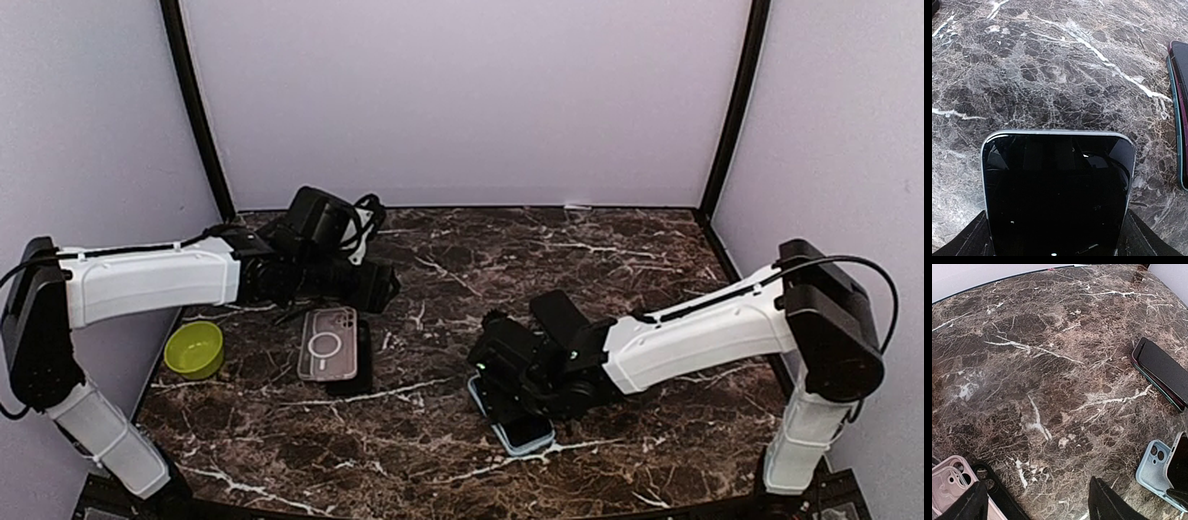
how far the blue case at (1153, 468) from gripper fingers
Answer in mm. Tell me briefly.
=> Around 236 mm to the blue case at (1153, 468).
